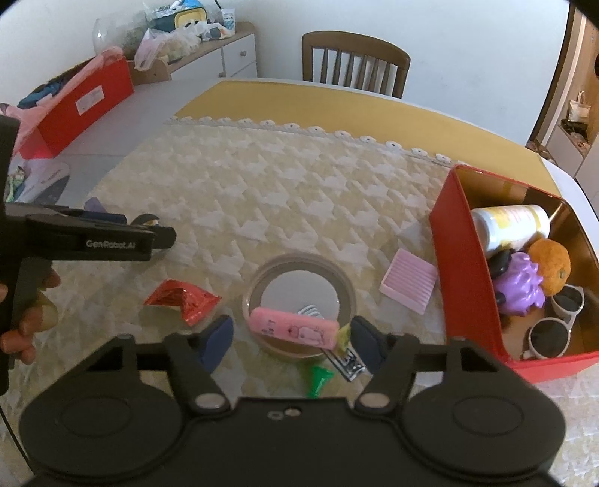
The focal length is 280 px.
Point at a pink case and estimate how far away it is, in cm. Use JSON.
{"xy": [306, 330], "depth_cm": 15.0}
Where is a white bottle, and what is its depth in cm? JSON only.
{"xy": [502, 227], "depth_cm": 18.4}
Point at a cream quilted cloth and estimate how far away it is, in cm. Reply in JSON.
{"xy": [246, 193], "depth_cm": 27.7}
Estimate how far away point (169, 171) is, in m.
0.306
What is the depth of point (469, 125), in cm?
39.2
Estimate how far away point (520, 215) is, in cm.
19.0
